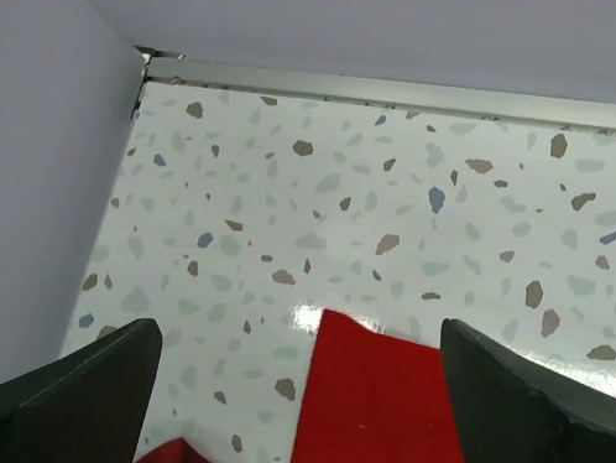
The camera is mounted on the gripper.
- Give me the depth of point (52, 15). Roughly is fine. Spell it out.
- forty-one centimetres
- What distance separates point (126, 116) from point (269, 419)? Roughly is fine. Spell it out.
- thirty-three centimetres
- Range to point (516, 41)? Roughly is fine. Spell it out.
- thirty-four centimetres
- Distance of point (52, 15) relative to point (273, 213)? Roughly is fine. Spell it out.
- twenty-five centimetres
